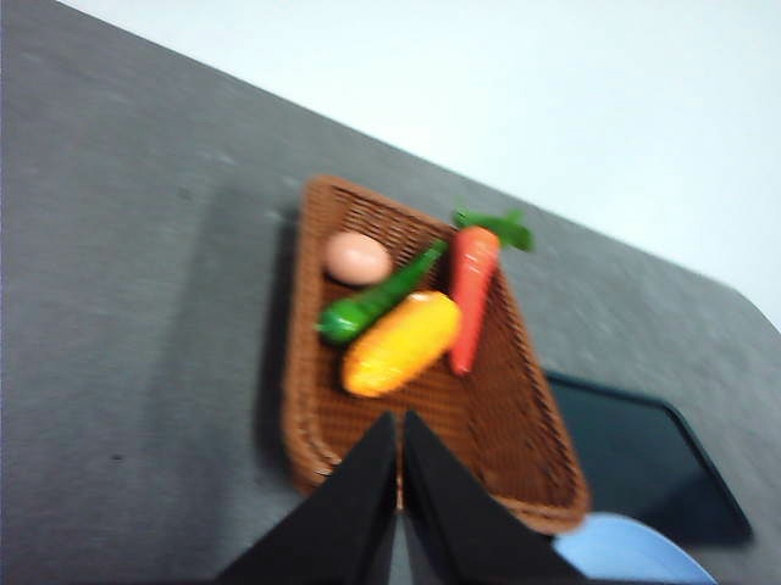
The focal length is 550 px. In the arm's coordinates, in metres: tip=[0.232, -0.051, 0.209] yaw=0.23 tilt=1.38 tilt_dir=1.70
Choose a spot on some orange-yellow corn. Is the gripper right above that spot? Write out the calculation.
Orange-yellow corn: at (400, 343)
Going straight down, the gripper lands: below the image
Error right in the image ≈ 0.062 m
Error up in the image ≈ 0.210 m
Image right, in the arm's axes = (cos(yaw), sin(yaw)) = (cos(0.23), sin(0.23)) = (0.974, 0.228)
Image up, in the arm's axes = (-sin(yaw), cos(yaw)) = (-0.228, 0.974)
Move = error right * image right + error up * image up = 0.062 * (0.974, 0.228) + 0.210 * (-0.228, 0.974) = (0.013, 0.219) m
Goal = tip + move = (0.232, -0.051) + (0.013, 0.219) = (0.245, 0.168) m
Length of the move = sqrt(0.013^2 + 0.219^2) = 0.219 m
Lined up (within 0.02 m)? 0.219 >= 0.02, so no
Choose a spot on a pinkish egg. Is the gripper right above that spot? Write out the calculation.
Pinkish egg: at (358, 257)
Going straight down, the gripper lands: below the image
Error right in the image ≈ 0.024 m
Error up in the image ≈ 0.301 m
Image right, in the arm's axes = (cos(yaw), sin(yaw)) = (cos(0.23), sin(0.23)) = (0.974, 0.228)
Image up, in the arm's axes = (-sin(yaw), cos(yaw)) = (-0.228, 0.974)
Move = error right * image right + error up * image up = 0.024 * (0.974, 0.228) + 0.301 * (-0.228, 0.974) = (-0.045, 0.299) m
Goal = tip + move = (0.232, -0.051) + (-0.045, 0.299) = (0.187, 0.248) m
Length of the move = sqrt((-0.045)^2 + 0.299^2) = 0.302 m
Lined up (within 0.02 m)? 0.302 >= 0.02, so no
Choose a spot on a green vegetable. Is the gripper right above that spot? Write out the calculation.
Green vegetable: at (376, 299)
Going straight down, the gripper lands: below the image
Error right in the image ≈ 0.045 m
Error up in the image ≈ 0.264 m
Image right, in the arm's axes = (cos(yaw), sin(yaw)) = (cos(0.23), sin(0.23)) = (0.974, 0.228)
Image up, in the arm's axes = (-sin(yaw), cos(yaw)) = (-0.228, 0.974)
Move = error right * image right + error up * image up = 0.045 * (0.974, 0.228) + 0.264 * (-0.228, 0.974) = (-0.016, 0.267) m
Goal = tip + move = (0.232, -0.051) + (-0.016, 0.267) = (0.216, 0.216) m
Length of the move = sqrt((-0.016)^2 + 0.267^2) = 0.267 m
Lined up (within 0.02 m)? 0.267 >= 0.02, so no
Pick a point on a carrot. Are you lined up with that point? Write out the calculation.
Carrot: at (469, 294)
Going straight down, the gripper lands: below the image
Error right in the image ≈ 0.122 m
Error up in the image ≈ 0.303 m
Image right, in the arm's axes = (cos(yaw), sin(yaw)) = (cos(0.23), sin(0.23)) = (0.974, 0.228)
Image up, in the arm's axes = (-sin(yaw), cos(yaw)) = (-0.228, 0.974)
Move = error right * image right + error up * image up = 0.122 * (0.974, 0.228) + 0.303 * (-0.228, 0.974) = (0.050, 0.323) m
Goal = tip + move = (0.232, -0.051) + (0.050, 0.323) = (0.282, 0.272) m
Length of the move = sqrt(0.050^2 + 0.323^2) = 0.327 m
Lined up (within 0.02 m)? 0.327 >= 0.02, so no
